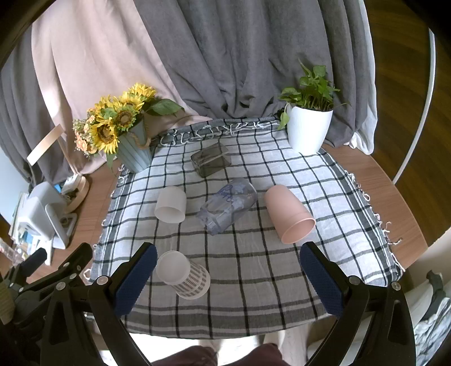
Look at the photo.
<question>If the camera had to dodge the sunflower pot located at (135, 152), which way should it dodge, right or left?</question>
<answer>right</answer>
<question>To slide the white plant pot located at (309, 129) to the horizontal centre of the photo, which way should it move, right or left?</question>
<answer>left</answer>
